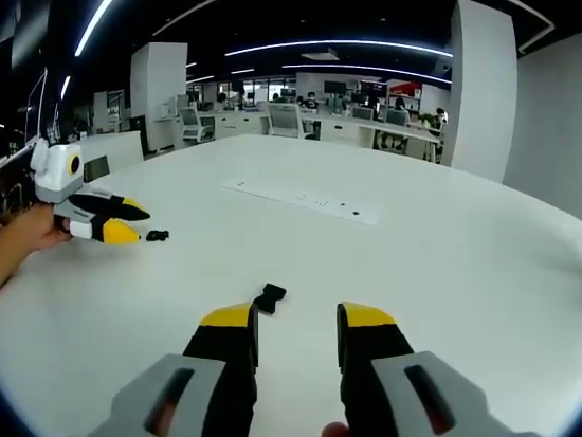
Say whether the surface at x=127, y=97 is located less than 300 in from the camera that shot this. yes
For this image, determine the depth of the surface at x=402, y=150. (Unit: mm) 3790
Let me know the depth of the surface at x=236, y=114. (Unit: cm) 258.6
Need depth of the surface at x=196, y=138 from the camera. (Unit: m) 2.928
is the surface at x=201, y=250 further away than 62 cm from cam no
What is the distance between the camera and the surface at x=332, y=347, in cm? 15.0
